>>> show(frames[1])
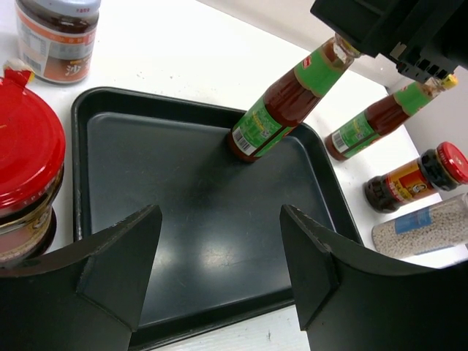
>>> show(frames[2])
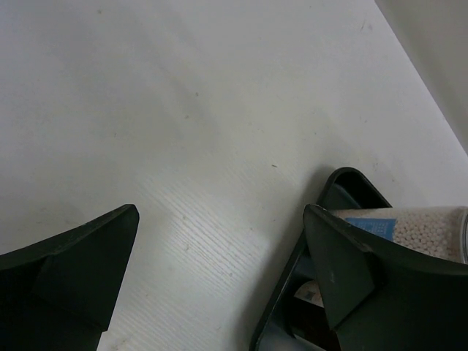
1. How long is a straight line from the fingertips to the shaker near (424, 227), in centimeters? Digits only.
15.9
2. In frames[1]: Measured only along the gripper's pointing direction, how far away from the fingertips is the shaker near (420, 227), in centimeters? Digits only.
11.0
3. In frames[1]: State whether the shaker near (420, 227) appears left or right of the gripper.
right
